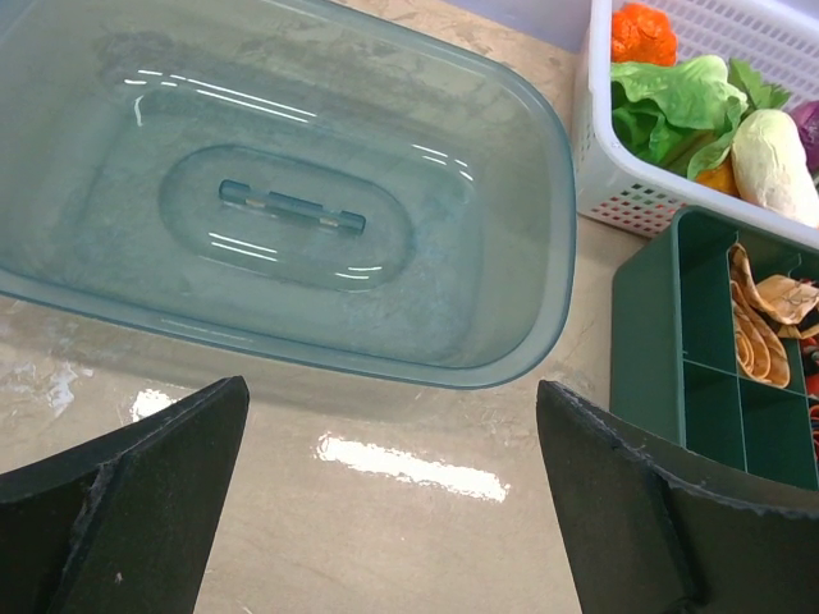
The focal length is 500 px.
Robot, is the green compartment tray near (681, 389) under 5 inches from your finger tips?
Options: No | Yes
-> No
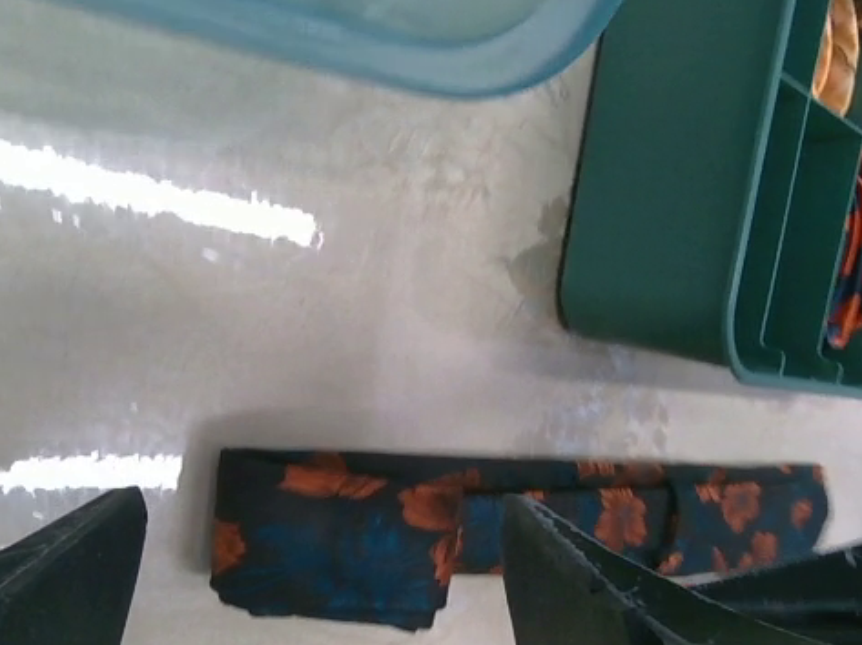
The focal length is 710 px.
Robot, is the cloth near (323, 534) under 1.4 inches from your finger tips?
Options: No | Yes
-> No
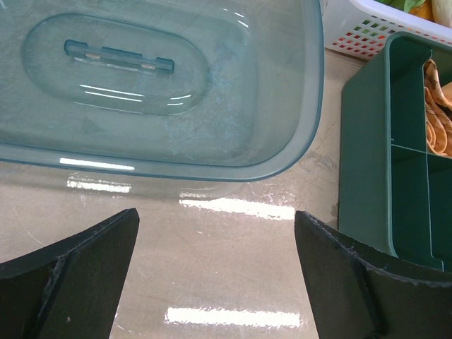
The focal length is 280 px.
Robot, is the green compartment tray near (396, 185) under 20 inches from your finger tips?
Options: No | Yes
-> Yes
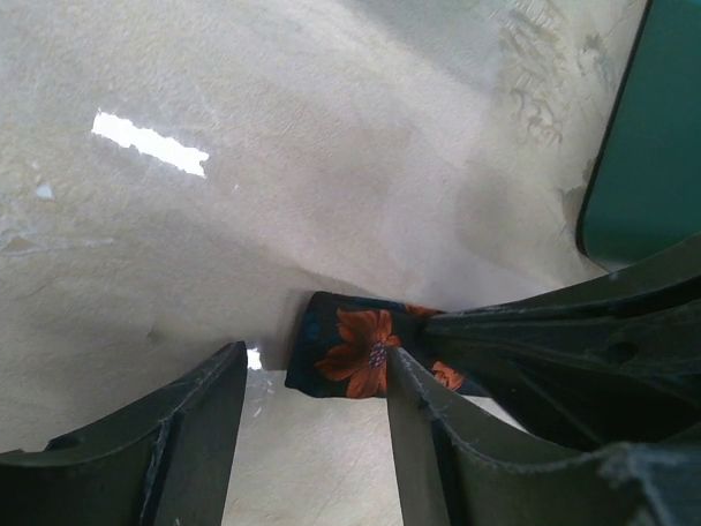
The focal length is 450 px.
Robot, is the green divided tray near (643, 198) under 14 inches from your finger tips?
Options: No | Yes
-> Yes
